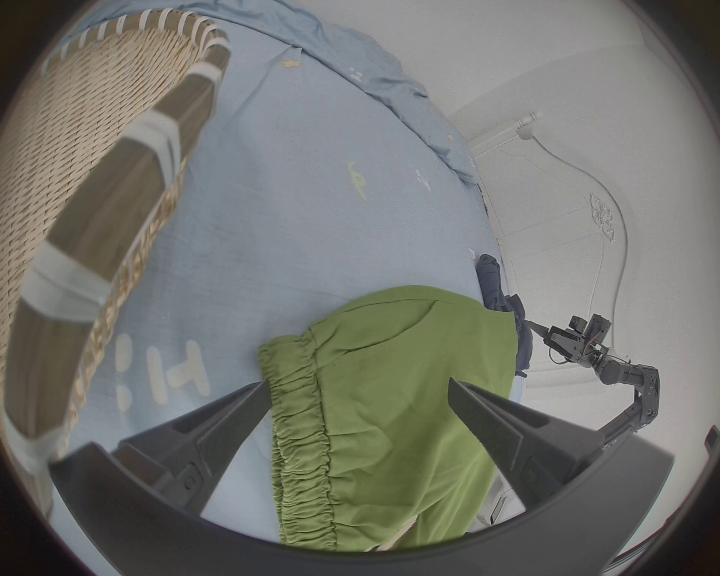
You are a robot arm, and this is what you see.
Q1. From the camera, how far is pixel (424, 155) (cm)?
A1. Roughly 40.7 cm.

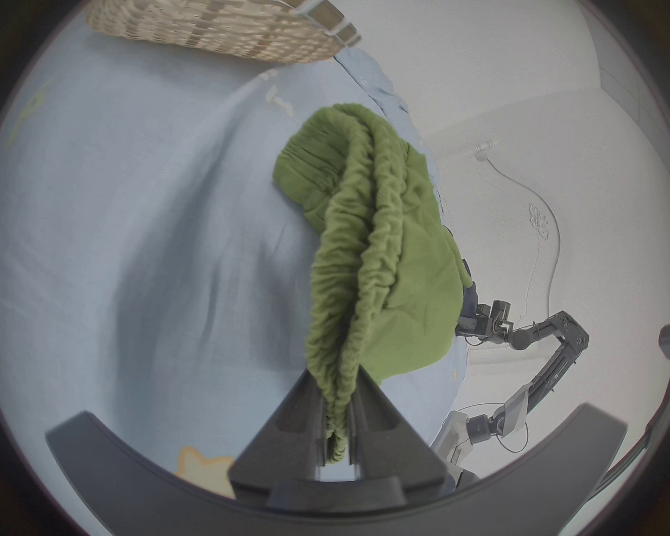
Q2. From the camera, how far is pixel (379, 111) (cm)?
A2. Roughly 45.4 cm.

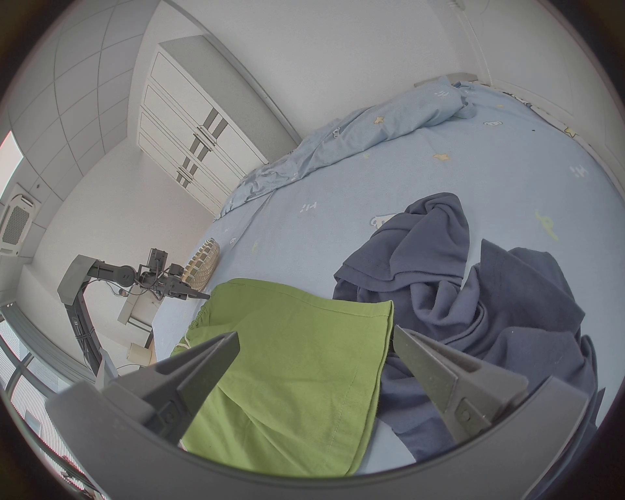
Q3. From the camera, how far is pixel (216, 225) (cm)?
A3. Roughly 111.2 cm.

